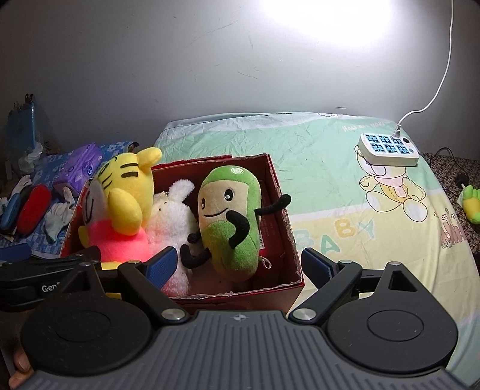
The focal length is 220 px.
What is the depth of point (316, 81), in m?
0.54
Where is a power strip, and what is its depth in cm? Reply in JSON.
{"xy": [380, 149], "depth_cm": 45.2}
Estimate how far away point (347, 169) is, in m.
0.46
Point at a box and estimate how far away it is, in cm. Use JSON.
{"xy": [279, 287], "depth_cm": 18.4}
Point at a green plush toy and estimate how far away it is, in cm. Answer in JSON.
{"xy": [230, 211], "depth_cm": 20.5}
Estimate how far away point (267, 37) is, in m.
0.46
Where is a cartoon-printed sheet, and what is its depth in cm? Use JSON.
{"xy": [355, 210], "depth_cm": 38.4}
